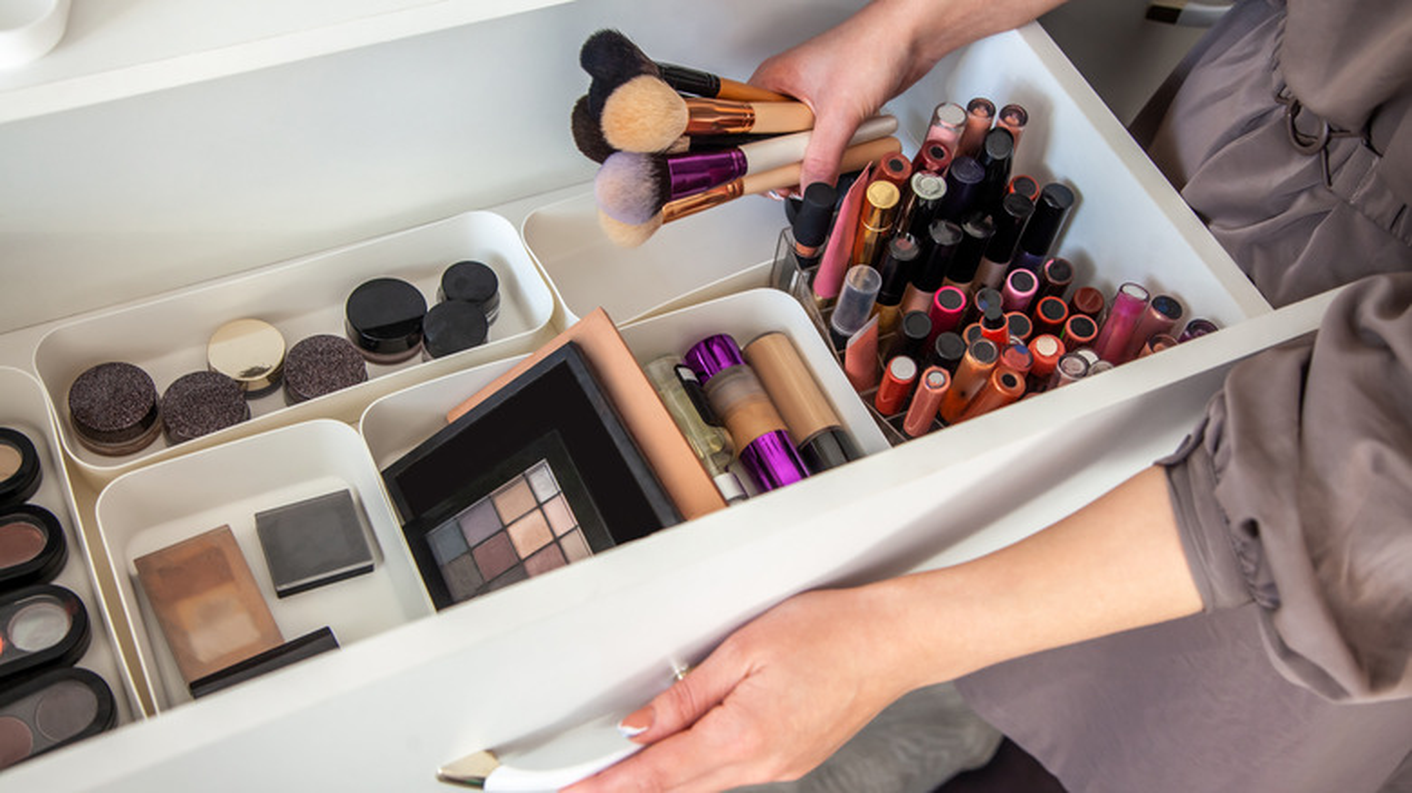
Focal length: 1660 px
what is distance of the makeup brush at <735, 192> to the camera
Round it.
83 centimetres
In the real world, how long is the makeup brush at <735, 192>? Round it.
15 centimetres
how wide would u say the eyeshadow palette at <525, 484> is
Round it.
11 centimetres
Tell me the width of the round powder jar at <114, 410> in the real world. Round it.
5 centimetres
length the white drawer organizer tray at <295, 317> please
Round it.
25 centimetres
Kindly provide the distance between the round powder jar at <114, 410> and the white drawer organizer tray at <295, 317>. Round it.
11 centimetres
